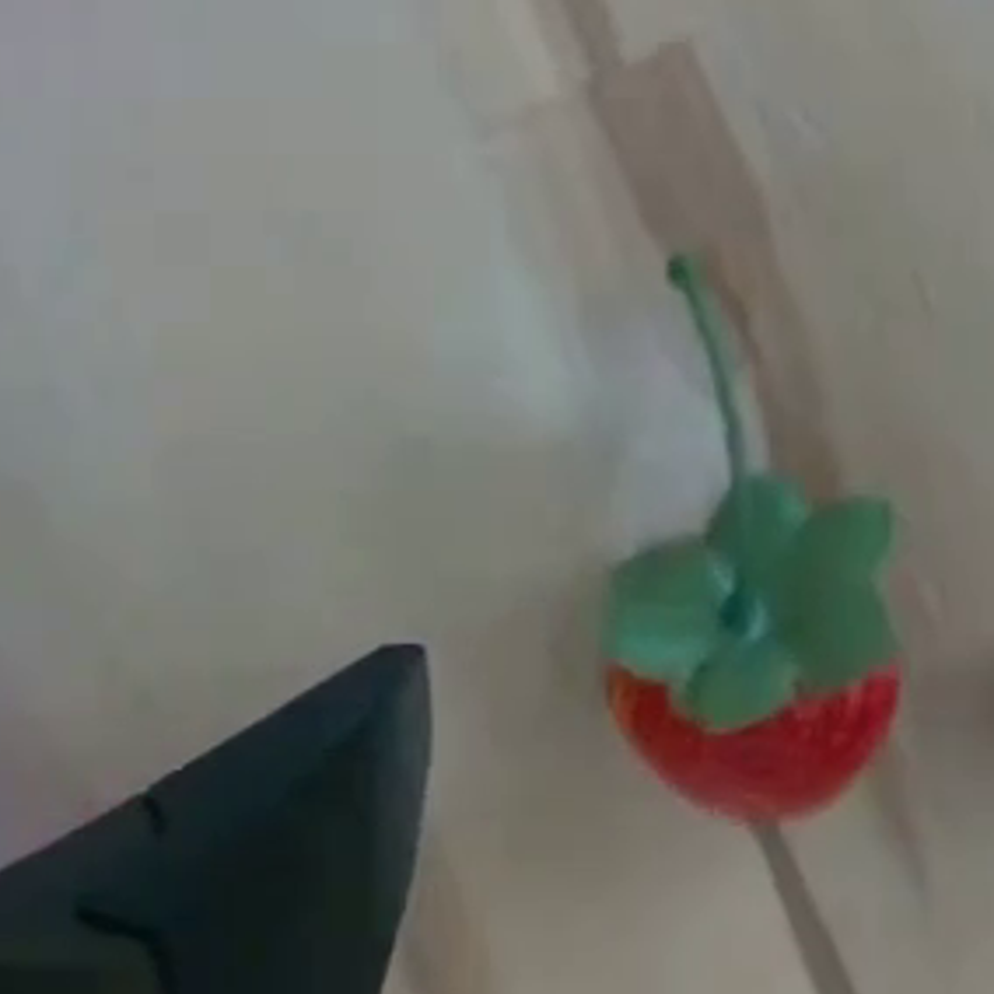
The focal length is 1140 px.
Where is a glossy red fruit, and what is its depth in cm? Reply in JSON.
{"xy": [764, 771], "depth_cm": 9.9}
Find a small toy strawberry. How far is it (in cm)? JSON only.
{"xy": [747, 624], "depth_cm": 9.7}
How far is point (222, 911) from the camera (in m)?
0.063
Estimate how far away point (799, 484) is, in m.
0.110
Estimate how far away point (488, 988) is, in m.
0.125
